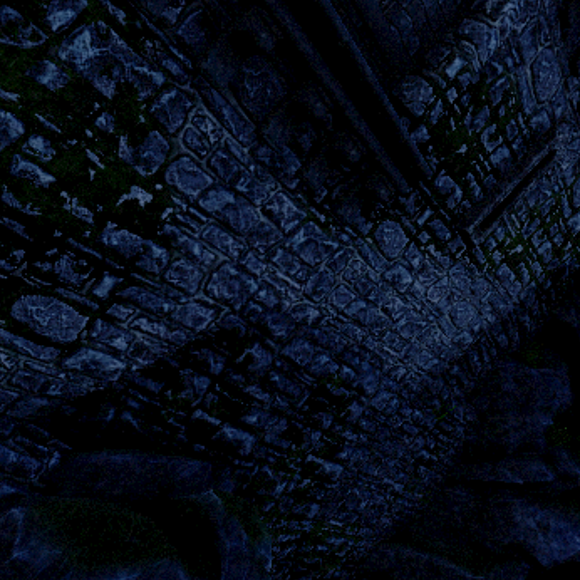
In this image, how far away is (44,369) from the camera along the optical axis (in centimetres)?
692

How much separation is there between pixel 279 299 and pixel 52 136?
12.4 ft

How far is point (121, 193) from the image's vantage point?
6115 millimetres

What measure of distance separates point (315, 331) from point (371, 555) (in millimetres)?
8530

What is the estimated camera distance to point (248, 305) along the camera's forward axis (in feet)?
26.2

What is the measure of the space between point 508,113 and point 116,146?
598 cm

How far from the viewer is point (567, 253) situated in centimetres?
1207

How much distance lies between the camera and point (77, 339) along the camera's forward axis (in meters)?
6.90

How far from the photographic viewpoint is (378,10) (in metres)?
6.64

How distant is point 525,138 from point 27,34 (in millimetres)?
7397

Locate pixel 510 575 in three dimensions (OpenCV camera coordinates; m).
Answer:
(6.09, 7.90, 13.76)

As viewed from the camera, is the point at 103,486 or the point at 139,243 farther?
the point at 103,486

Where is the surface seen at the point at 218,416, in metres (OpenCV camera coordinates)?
(-1.07, 2.02, 8.54)

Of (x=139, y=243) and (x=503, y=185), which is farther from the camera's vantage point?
(x=503, y=185)

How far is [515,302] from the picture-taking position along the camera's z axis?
1213 centimetres

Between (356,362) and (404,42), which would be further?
(356,362)

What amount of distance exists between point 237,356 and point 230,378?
362 mm

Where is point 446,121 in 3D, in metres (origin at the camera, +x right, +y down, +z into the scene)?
(2.34, -2.46, 7.81)

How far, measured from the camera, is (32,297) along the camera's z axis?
631 cm

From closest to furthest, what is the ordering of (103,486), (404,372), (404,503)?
1. (103,486)
2. (404,372)
3. (404,503)

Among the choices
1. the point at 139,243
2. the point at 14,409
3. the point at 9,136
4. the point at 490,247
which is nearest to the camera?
the point at 9,136

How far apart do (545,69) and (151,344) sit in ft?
23.8

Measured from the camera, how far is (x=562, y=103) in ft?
29.1
